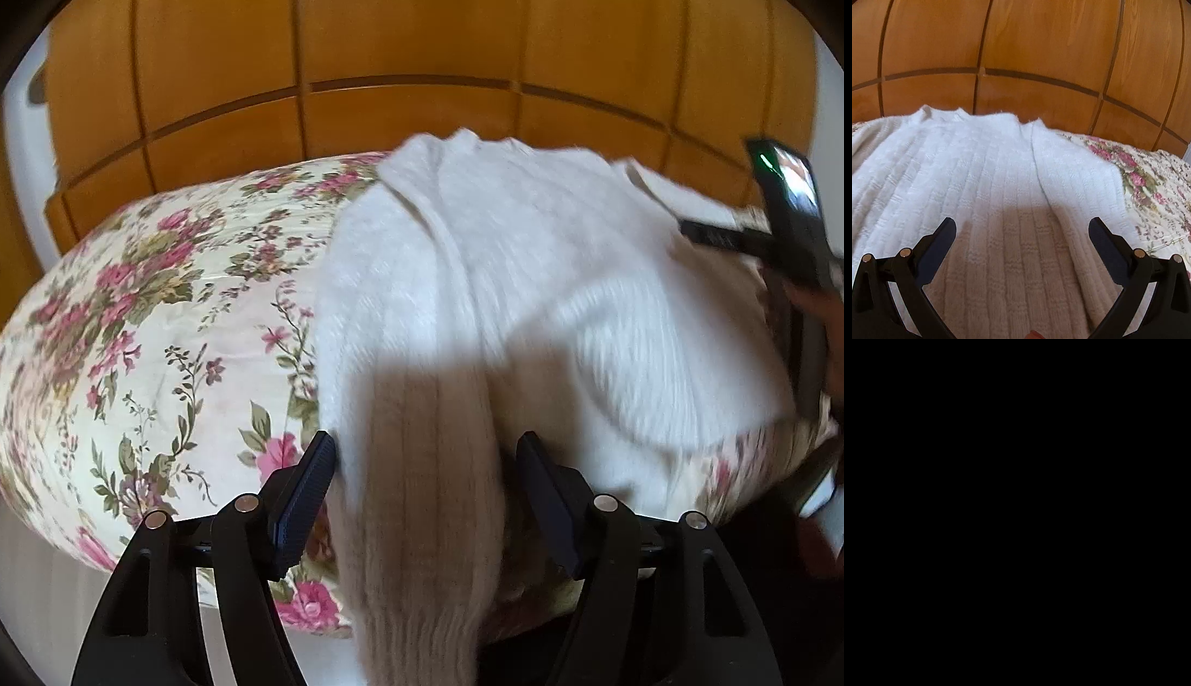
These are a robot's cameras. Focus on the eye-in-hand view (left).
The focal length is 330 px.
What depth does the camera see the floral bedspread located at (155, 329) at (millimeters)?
~193 millimeters

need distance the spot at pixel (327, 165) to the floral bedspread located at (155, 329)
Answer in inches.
~13.9 inches

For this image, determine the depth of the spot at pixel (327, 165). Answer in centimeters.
~43.4 centimeters

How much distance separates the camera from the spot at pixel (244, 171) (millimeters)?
~600 millimeters

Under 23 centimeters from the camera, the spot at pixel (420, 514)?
Yep

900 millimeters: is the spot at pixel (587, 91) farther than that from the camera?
Nope

